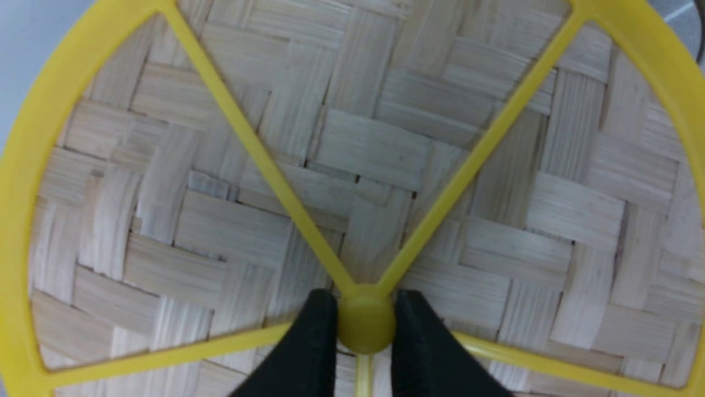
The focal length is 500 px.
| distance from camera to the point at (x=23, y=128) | 138 millimeters |
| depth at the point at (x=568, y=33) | 141 millimeters |
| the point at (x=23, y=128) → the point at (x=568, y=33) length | 154 millimeters |
